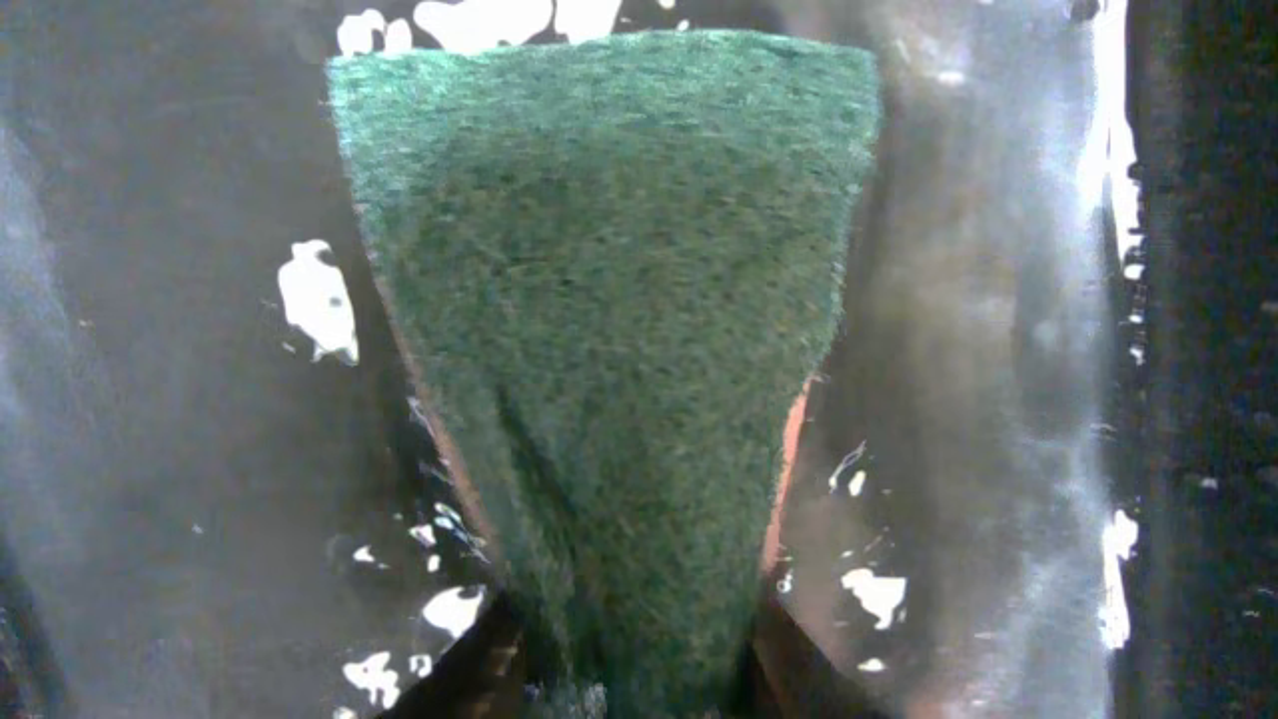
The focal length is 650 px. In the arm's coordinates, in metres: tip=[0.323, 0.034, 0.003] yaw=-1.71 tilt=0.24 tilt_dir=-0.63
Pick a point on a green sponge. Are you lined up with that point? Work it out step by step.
Green sponge: at (606, 182)
Going straight down, the gripper lands at: (631, 594)
Error right in the picture ≈ -0.003 m
Error up in the picture ≈ 0.058 m
Picture right, in the arm's axes = (cos(yaw), sin(yaw)) = (cos(-1.71), sin(-1.71)) = (-0.139, -0.990)
Picture up, in the arm's axes = (-sin(yaw), cos(yaw)) = (0.990, -0.139)
Move = error right × picture right + error up × picture up = -0.003 × (-0.139, -0.990) + 0.058 × (0.990, -0.139) = (0.058, -0.005) m
Goal = tip + move = (0.323, 0.034) + (0.058, -0.005) = (0.381, 0.029) m
Length of the move = √(0.058² + (-0.005)²) = 0.058 m
Lined up (within 0.02 m)? 0.058 ≥ 0.02, so no
